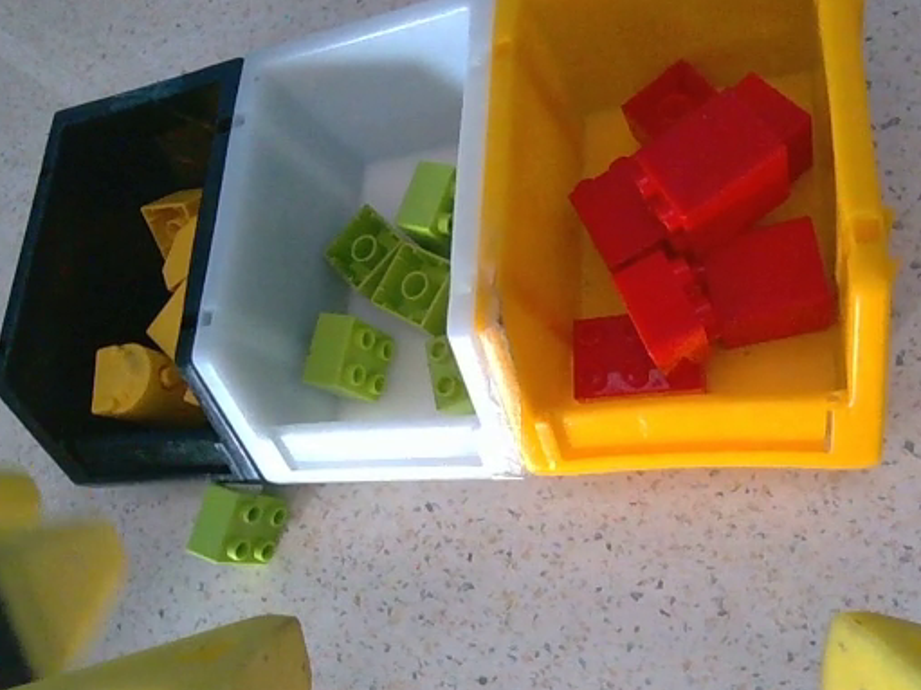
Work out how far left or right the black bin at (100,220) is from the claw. 233 mm to the left
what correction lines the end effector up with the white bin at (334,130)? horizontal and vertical 107 mm to the left, then 35 mm up
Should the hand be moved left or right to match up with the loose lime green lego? left
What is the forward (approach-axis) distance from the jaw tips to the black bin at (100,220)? 287 mm
